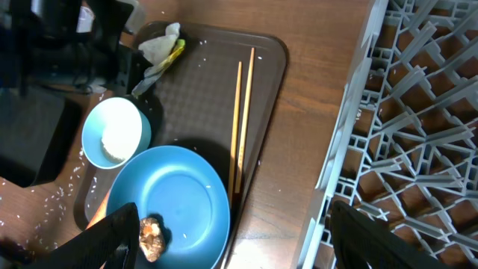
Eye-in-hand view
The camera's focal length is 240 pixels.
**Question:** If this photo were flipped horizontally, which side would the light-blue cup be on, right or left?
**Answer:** right

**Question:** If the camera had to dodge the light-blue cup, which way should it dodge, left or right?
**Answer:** right

